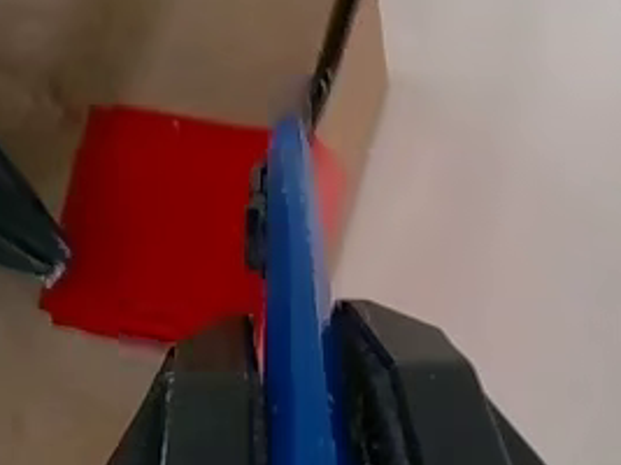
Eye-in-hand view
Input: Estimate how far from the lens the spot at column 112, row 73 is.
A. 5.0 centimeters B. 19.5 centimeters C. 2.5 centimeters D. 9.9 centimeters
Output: B
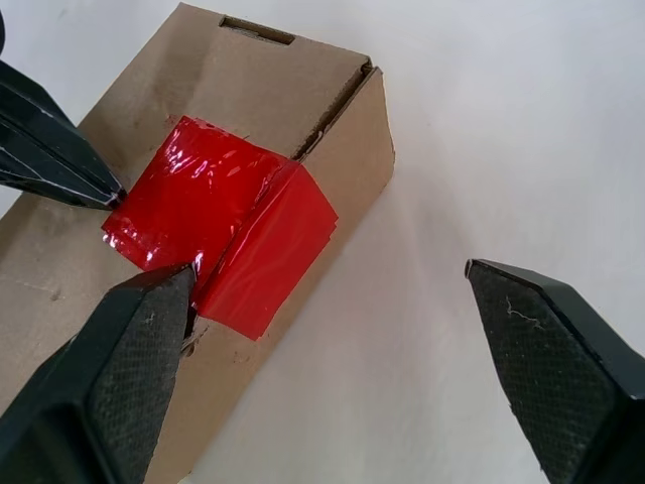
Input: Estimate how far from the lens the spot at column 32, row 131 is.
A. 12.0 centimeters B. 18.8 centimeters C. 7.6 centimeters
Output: A
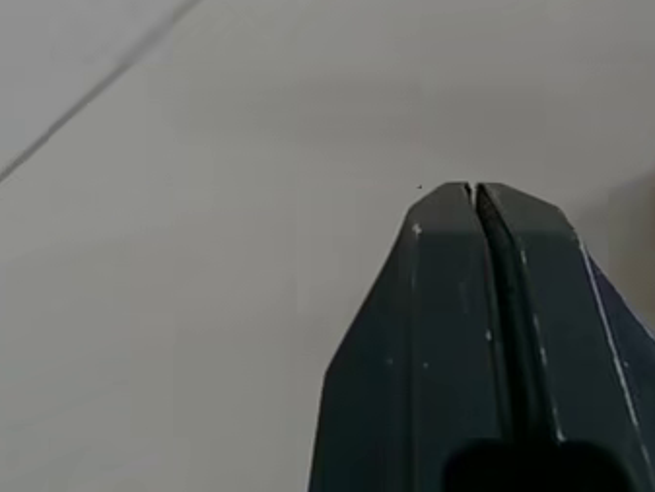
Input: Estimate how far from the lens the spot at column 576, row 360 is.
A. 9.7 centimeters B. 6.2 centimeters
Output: B
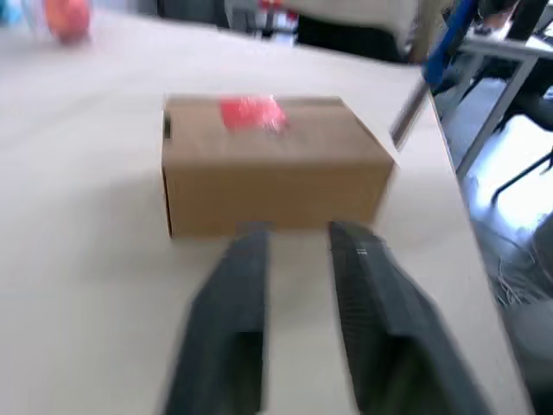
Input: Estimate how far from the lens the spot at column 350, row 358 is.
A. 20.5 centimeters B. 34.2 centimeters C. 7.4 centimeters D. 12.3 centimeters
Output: C
